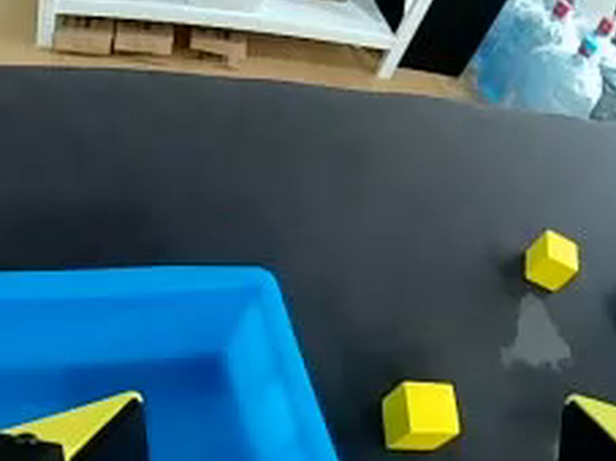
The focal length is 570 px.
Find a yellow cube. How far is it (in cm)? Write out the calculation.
Position in the image: (419, 413)
Opposite edges: (383, 414), (457, 414)
Apparent size = 457 - 383 = 74 px
Physical size ≈ 4.0 cm
Distance = focal length · physical size / apparent size = 570 · 4.0 / 74 = 30.8 cm
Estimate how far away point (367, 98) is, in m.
0.501
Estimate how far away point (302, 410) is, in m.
0.224
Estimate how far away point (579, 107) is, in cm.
167.0
